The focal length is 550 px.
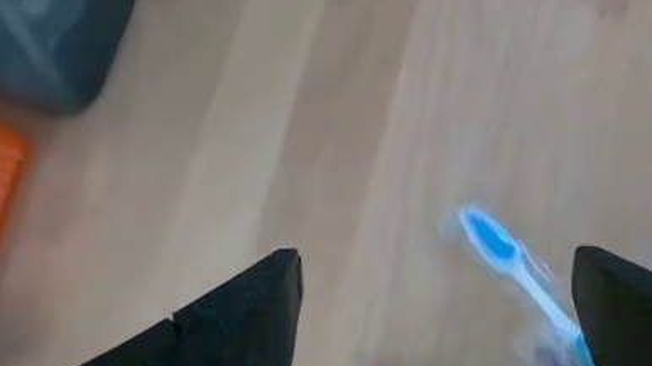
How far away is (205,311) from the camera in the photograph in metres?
0.080

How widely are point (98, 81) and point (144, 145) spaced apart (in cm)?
4.9

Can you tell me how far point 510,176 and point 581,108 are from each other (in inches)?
1.60

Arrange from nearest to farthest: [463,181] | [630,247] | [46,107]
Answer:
[630,247]
[463,181]
[46,107]

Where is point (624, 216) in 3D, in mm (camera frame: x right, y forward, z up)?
(116, 202, -13)

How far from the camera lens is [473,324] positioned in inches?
8.47

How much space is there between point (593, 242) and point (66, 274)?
25.5 centimetres

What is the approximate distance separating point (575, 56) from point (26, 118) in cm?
29.8

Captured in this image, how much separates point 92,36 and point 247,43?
0.270 feet

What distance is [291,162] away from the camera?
0.262 metres

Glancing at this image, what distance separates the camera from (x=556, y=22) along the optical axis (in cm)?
22.9

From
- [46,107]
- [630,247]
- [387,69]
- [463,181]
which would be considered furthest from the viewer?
[46,107]

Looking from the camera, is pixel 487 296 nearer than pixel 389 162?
Yes

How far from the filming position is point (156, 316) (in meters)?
0.270

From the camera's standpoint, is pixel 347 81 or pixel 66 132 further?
pixel 66 132

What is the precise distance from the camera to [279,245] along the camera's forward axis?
0.835 ft

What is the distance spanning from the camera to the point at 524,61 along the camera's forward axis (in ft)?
0.756

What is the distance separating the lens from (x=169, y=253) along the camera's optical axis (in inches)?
10.83

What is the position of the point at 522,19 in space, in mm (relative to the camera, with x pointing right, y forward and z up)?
(88, 235, 73)

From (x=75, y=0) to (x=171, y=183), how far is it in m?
0.102

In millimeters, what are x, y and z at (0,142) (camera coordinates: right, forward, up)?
(-169, 303, 21)

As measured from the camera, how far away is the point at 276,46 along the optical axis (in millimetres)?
280

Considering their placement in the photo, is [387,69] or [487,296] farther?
[387,69]
